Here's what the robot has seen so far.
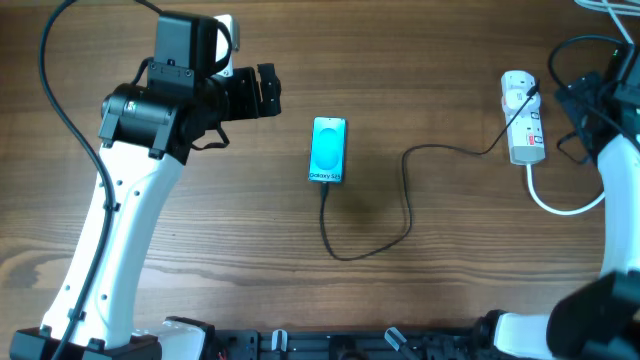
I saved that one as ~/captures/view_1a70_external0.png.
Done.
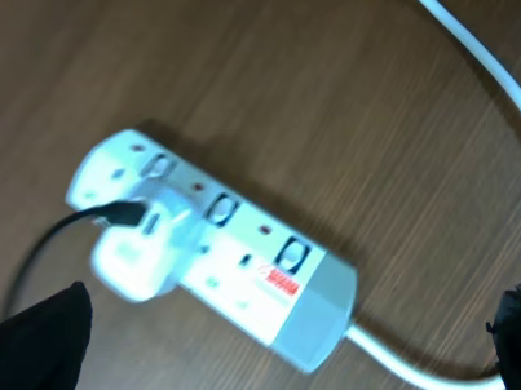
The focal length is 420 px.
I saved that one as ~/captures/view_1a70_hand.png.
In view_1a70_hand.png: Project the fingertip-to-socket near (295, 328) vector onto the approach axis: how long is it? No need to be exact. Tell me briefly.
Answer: 11 centimetres or so.
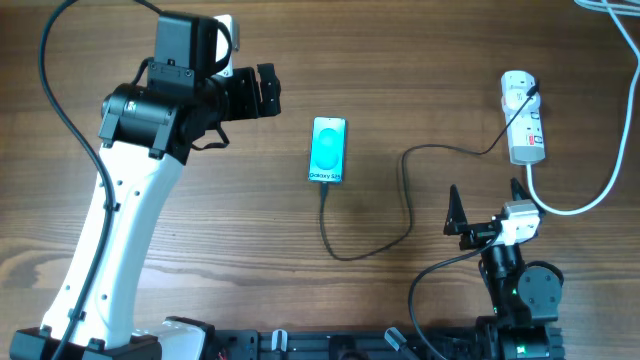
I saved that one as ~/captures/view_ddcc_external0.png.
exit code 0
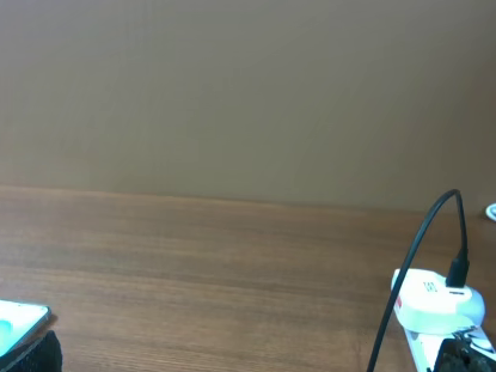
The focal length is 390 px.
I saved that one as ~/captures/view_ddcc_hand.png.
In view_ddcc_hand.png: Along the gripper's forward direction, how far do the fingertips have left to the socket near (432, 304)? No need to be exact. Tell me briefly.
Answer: About 19 centimetres.
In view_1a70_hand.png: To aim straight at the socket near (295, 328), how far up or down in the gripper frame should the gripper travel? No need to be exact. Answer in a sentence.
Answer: That's 12 centimetres down, gripper frame.
